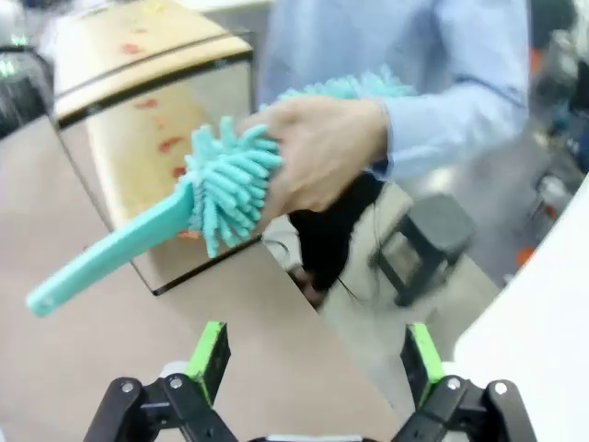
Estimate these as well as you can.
1. Which one is deeper in the image, pixel (156,195) or pixel (539,123)?
pixel (539,123)
2. Does pixel (164,195) appear deeper in the image than pixel (562,129)? True or false?
False
3. How far does pixel (460,246) lie from the point of view of this shot, in meters? Roughly is fine.
1.2
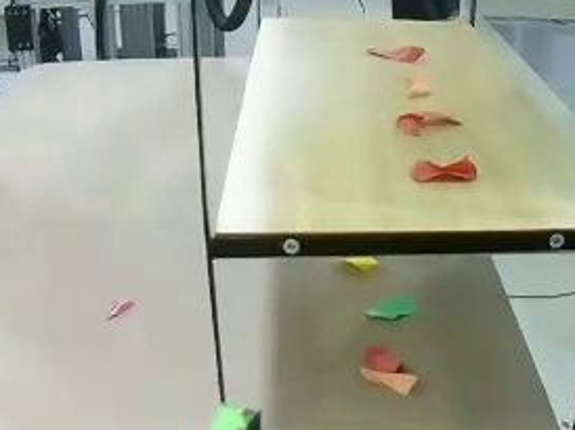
4. Which one is deeper in the image, pixel (87,164) or pixel (28,280)?
pixel (87,164)
5. Does pixel (236,61) appear deeper in the image than pixel (418,326)? True or false?
True
6. How far does pixel (548,351) lie from the point of view of this shot, in meters? Roughly is fine.
1.8
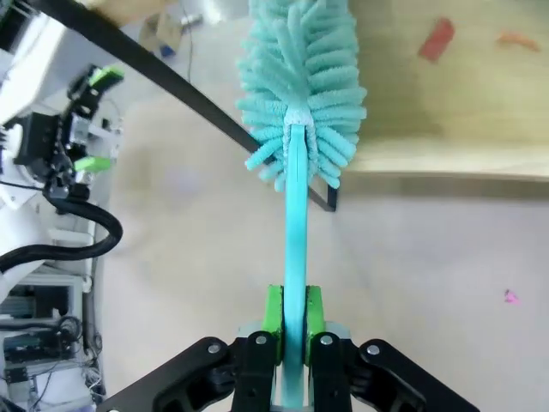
7. Which one is deeper in the image, pixel (242,399) or pixel (516,123)?
pixel (516,123)
8. Does pixel (241,373) appear deeper in the image than pixel (338,227)? True or false?
False
9. How far does pixel (55,288) lie from the point of view of this shot, in meters? Roughly is fine.
1.5
